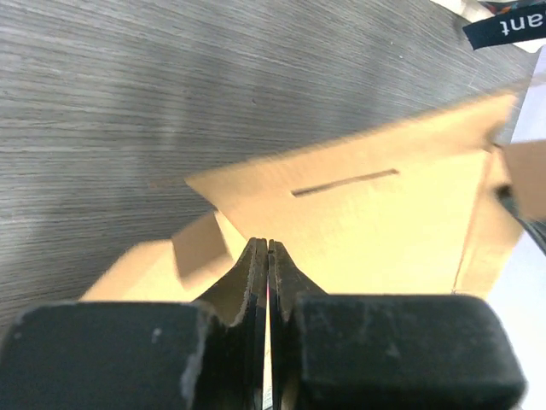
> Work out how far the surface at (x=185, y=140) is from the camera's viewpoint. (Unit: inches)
Roughly 8.1 in from the viewpoint.
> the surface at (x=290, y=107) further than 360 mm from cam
No
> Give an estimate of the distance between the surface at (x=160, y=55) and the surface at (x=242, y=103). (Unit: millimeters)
Around 60 mm, point to point.
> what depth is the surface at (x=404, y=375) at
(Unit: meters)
Approximately 0.030 m.
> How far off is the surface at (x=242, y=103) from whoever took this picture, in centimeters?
I'd say 22.5 cm.
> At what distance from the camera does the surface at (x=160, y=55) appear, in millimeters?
That's 183 mm.
